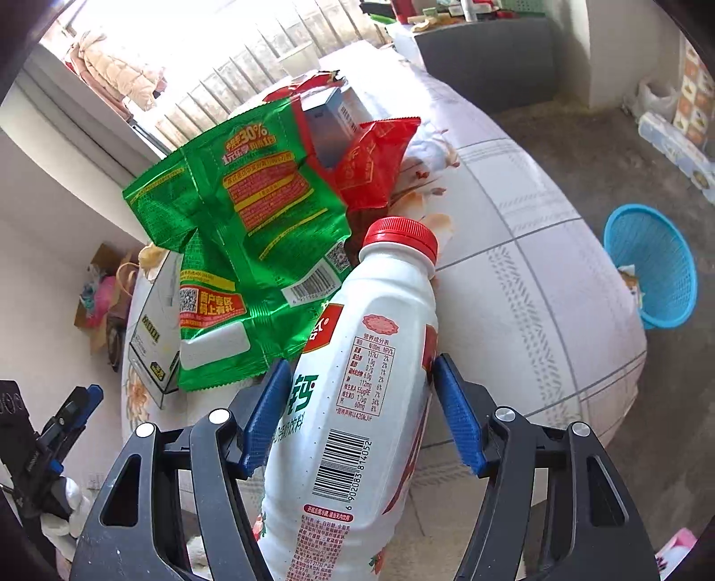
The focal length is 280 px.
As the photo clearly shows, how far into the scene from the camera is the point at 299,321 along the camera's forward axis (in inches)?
6.08

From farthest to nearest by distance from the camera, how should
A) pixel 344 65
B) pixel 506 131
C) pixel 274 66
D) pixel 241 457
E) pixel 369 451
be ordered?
1. pixel 274 66
2. pixel 506 131
3. pixel 344 65
4. pixel 369 451
5. pixel 241 457

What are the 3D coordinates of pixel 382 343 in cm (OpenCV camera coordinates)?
(0.6, 1.8, 9.9)

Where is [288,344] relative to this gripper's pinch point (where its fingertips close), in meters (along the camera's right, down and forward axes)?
(-0.045, -0.008, 0.024)

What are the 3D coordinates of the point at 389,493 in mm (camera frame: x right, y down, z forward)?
(9, 69, 77)

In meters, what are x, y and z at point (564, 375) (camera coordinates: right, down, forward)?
(0.100, 0.041, 0.107)

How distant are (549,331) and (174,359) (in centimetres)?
27.9

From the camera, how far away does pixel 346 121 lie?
0.201 m

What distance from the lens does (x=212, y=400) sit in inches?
7.54

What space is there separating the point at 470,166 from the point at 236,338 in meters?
0.197

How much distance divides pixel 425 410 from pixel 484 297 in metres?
0.072

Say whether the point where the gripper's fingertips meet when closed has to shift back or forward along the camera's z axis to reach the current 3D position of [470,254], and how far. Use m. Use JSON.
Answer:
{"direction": "forward", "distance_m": 0.023}

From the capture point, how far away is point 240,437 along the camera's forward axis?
0.067 metres

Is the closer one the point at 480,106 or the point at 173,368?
the point at 173,368

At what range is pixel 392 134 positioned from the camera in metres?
0.184

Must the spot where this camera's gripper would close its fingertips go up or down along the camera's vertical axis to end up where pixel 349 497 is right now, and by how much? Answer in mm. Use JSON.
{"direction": "down", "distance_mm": 31}

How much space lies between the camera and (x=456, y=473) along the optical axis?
4.46 inches

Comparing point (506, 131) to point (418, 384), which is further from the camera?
point (506, 131)

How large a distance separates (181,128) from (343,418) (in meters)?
2.605

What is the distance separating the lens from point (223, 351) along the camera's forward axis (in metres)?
0.145

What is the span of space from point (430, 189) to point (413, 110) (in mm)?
128

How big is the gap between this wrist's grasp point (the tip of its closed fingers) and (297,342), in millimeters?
48

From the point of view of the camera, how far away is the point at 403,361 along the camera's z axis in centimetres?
9.8

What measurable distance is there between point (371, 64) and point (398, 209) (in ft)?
1.230

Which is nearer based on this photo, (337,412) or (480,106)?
(337,412)

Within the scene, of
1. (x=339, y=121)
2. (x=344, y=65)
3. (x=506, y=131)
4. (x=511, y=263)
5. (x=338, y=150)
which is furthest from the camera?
(x=506, y=131)

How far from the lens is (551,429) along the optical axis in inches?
2.64
